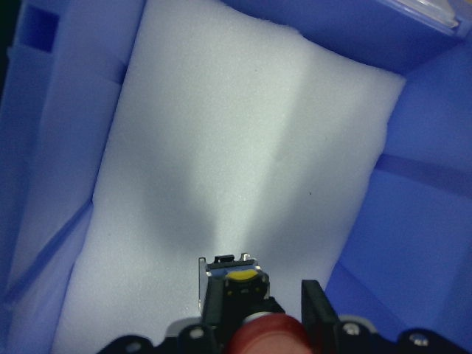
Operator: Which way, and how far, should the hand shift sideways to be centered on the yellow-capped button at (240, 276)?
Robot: Looks like 11 millimeters left.
